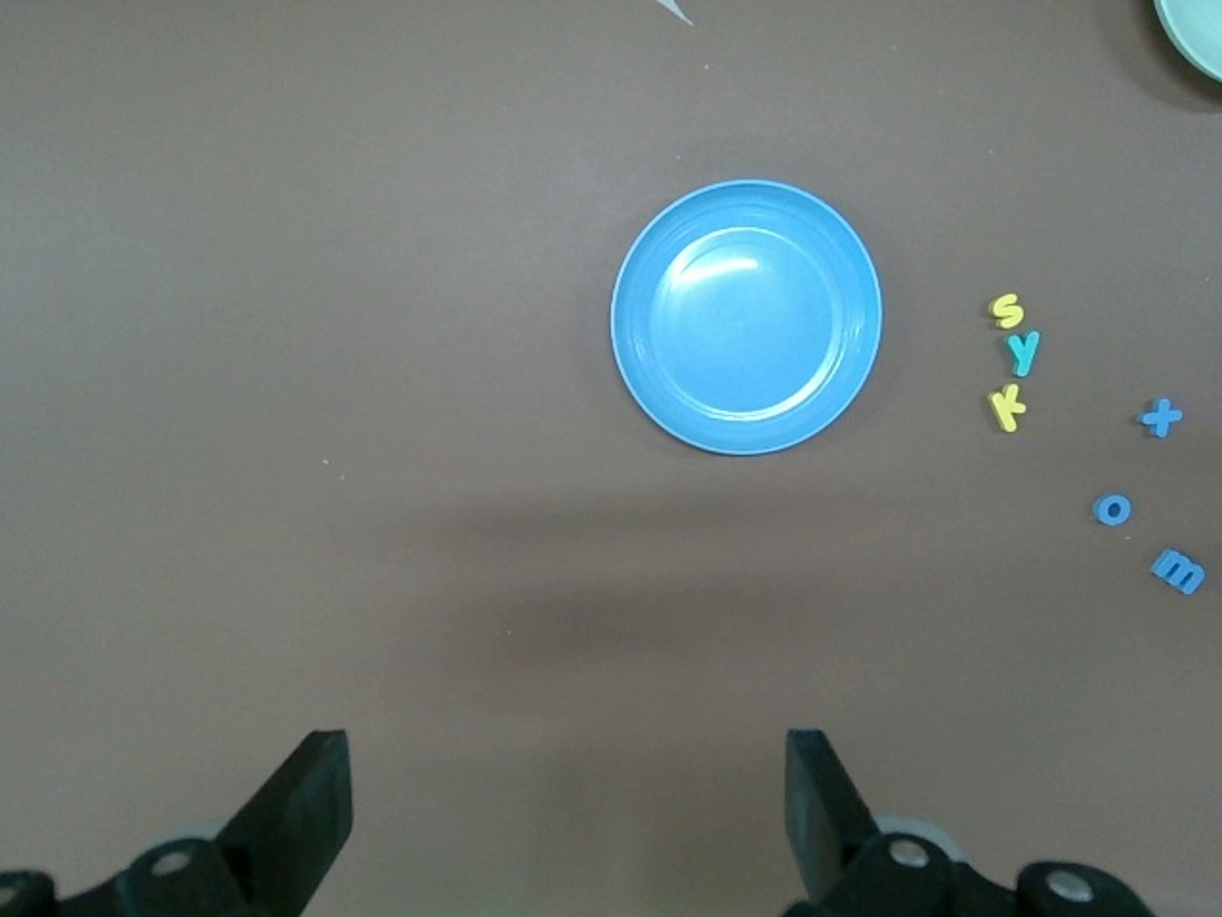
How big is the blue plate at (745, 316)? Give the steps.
Actual size ≈ 19.8 cm
Edges: (746, 180), (746, 455)
Size in the image = 455 − 180 = 275 px
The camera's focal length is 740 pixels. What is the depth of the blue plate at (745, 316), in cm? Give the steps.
Depth = focal length × actual size ÷ size in the image = 740 × 19.8 ÷ 275 = 53.3 cm
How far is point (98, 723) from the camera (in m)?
0.631
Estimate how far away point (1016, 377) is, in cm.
56.7
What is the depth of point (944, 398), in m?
0.571
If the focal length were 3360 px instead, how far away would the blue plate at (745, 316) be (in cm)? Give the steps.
Depth = focal length × actual size ÷ size in the image = 3360 × 19.8 ÷ 275 = 241.9 cm
